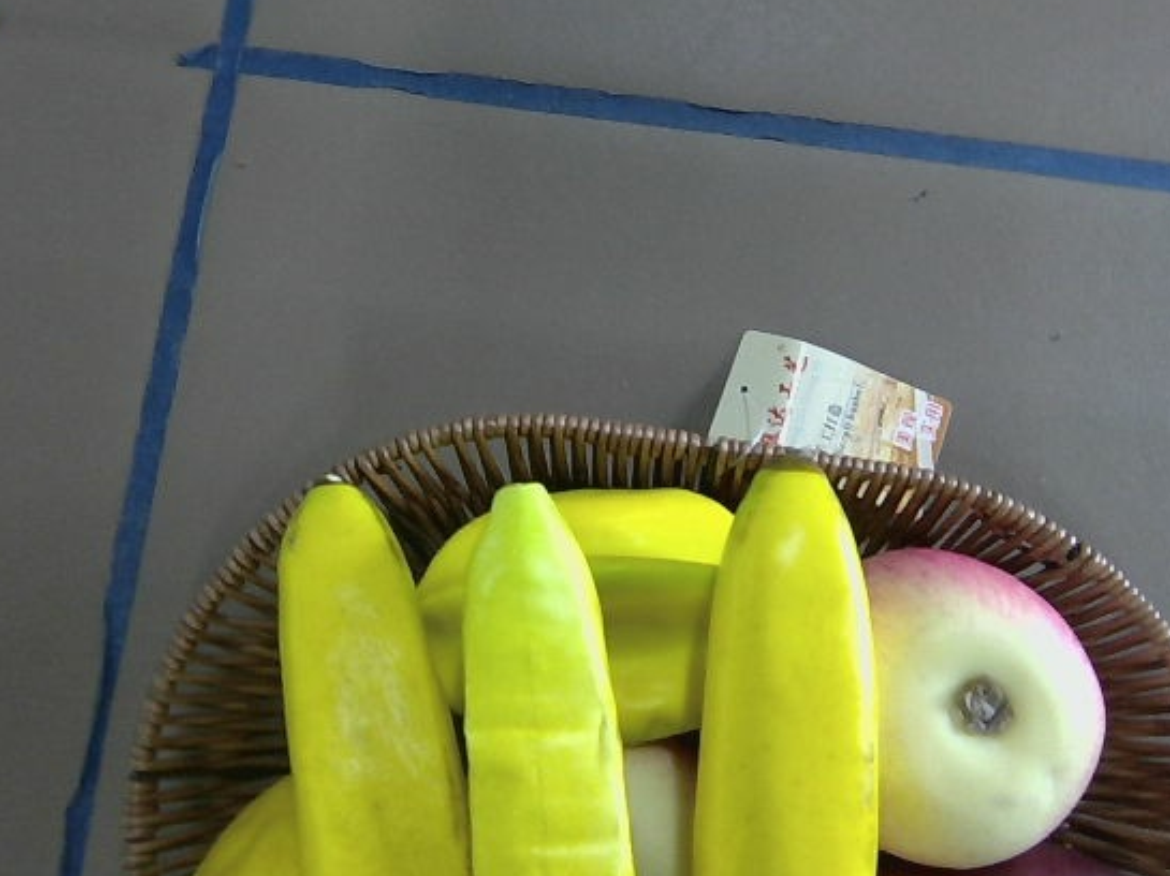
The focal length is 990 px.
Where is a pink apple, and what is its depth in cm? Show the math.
Location: (992, 705)
Endpoints: (979, 561), (998, 861)
Span in the image = sqrt((998 - 979)^2 + (861 - 561)^2) = 301 px
Real span ≈ 7.3 cm
Depth = focal length * real span / span in the image = 990 * 7.3 / 301 = 24.0 cm
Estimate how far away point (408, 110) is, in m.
0.344
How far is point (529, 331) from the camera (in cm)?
33.5
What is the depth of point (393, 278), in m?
0.338
